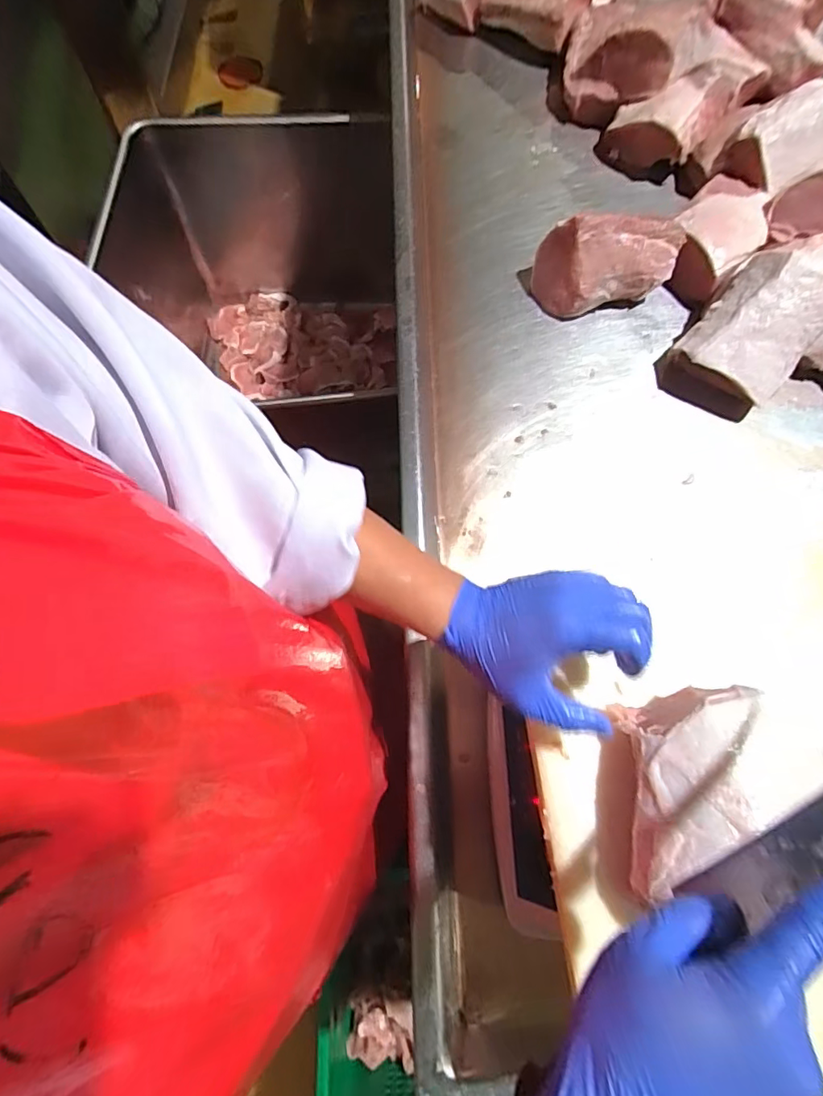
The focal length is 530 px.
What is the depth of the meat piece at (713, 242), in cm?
71.5
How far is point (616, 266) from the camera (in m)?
0.65
